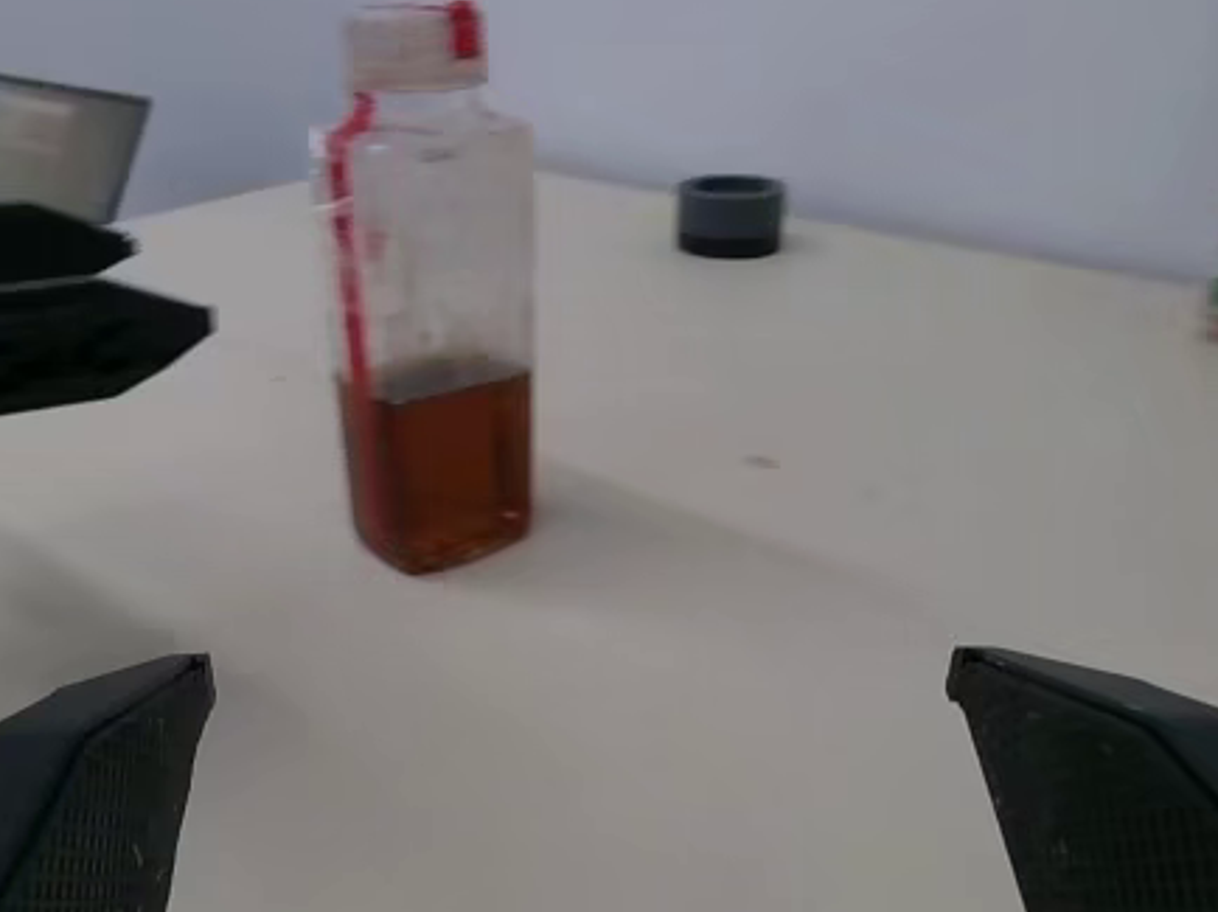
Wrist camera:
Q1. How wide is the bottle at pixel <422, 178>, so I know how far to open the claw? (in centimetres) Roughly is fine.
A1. I'd put it at 6 cm.

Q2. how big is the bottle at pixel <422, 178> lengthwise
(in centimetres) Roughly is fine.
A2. Somewhere around 16 cm.

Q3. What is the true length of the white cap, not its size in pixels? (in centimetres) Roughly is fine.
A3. It comes to about 3 cm.

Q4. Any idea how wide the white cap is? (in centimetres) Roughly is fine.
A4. 2 cm

